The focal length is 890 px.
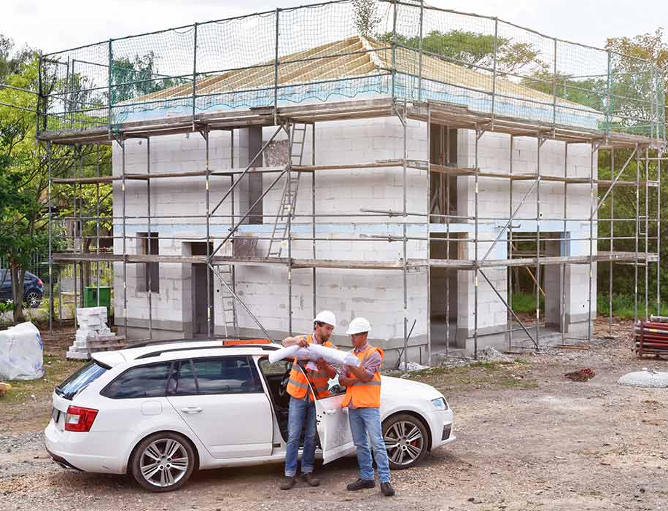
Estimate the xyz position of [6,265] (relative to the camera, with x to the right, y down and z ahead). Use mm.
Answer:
(-9212, 287, 24959)

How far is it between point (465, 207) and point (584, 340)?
16.3 feet

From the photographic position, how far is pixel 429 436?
9.03 metres

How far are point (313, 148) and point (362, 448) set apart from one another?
30.6ft

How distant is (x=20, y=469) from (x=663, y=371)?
11.2 m

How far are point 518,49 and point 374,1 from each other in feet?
75.9

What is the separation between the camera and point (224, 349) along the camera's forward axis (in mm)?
8587

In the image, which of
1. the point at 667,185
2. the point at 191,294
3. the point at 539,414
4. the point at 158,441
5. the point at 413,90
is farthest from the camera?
the point at 667,185

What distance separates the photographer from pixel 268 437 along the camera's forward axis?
8.39m

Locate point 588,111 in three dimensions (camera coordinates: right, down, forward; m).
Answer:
(5.89, -3.32, 20.39)

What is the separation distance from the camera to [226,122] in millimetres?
17381

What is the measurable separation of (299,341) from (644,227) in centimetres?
2076

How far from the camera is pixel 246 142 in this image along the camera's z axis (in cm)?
1827

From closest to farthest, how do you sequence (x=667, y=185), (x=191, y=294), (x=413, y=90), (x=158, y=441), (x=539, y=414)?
1. (x=158, y=441)
2. (x=539, y=414)
3. (x=413, y=90)
4. (x=191, y=294)
5. (x=667, y=185)

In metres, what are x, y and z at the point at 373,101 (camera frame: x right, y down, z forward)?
(0.67, -2.63, 15.13)

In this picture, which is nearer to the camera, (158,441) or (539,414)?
(158,441)

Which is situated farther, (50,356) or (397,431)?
(50,356)

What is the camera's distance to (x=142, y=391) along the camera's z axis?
8211mm

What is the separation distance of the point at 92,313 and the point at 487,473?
11.0 m

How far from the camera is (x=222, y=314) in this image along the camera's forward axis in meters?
18.6

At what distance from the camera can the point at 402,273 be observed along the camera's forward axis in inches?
638

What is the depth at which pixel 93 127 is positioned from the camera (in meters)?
19.6
